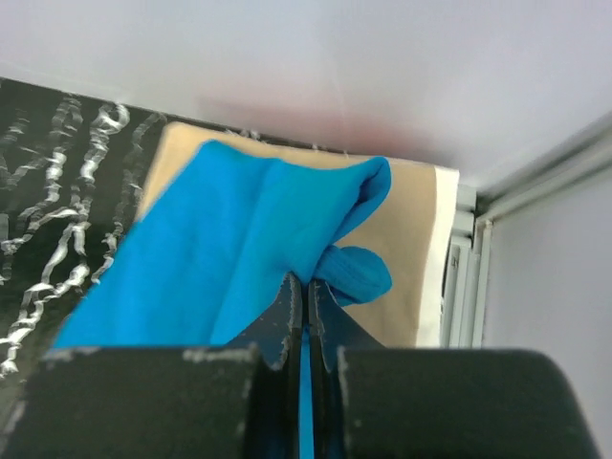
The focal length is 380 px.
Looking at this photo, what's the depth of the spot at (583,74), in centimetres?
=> 23.2 cm
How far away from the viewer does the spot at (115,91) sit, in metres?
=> 0.378 m
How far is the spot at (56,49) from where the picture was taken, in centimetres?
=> 32.8 cm
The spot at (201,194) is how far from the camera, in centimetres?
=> 26.8 cm
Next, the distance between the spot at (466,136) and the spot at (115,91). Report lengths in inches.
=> 13.5 in
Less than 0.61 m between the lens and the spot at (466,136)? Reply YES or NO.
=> YES
